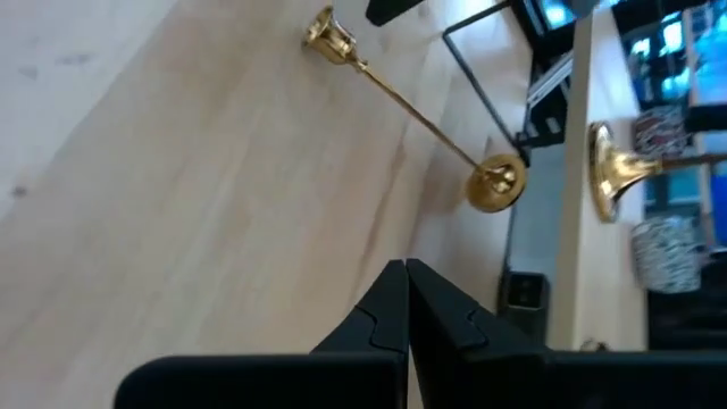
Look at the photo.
Q1. distance from camera to the spot at (316, 21)? In centimeters, please. Reply in plain English.
A1. The camera's distance to the spot at (316, 21) comes out to 25.9 centimeters.

Q2. How far away does the spot at (618, 244) sit from the point where this was shot? In centimeters, please. Reply in plain English.
A2. Measured from the camera, the spot at (618, 244) is 27.3 centimeters away.

Q3. Looking at this photo, what's the depth of the spot at (452, 120)? In centimeters, please. Reply in plain English.
A3. The camera sees the spot at (452, 120) at a depth of 40.3 centimeters.

